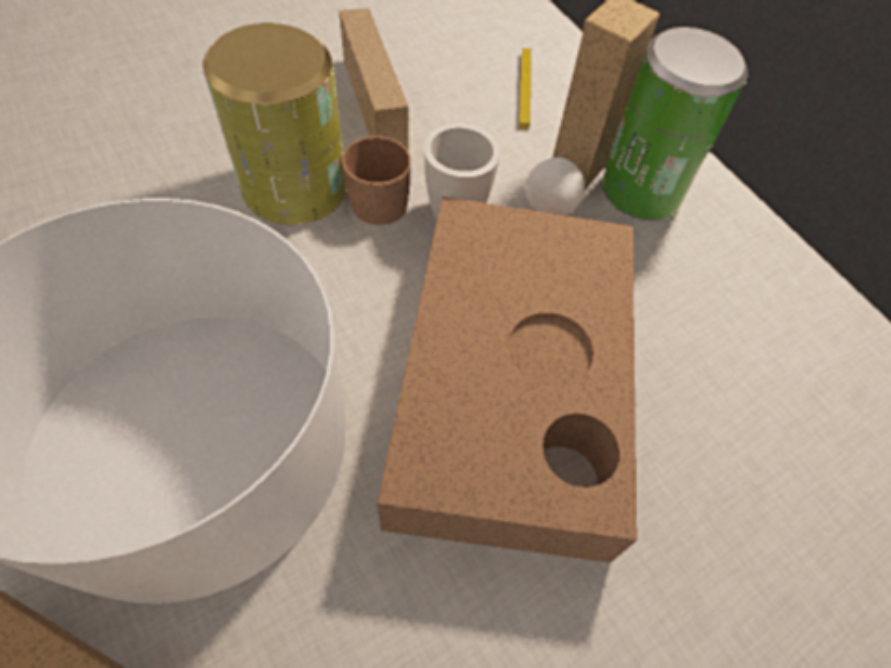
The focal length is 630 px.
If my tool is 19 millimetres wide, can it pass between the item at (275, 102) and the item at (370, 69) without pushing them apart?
yes

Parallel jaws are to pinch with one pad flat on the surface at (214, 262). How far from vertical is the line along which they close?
roughly 89 degrees

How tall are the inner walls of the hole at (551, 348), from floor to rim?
roughly 7 millimetres

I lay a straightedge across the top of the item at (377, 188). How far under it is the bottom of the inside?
roughly 41 millimetres

